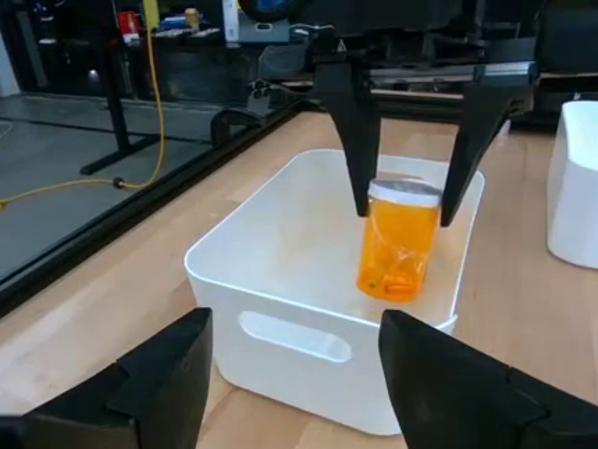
depth reading for the orange bottle seen at (401, 241) = 0.26 meters
the small white bin seen at (283, 313) depth along approach from the jaw tips = 0.09 meters
side shift to align with the orange bottle seen at (401, 241) = right: 0.07 meters
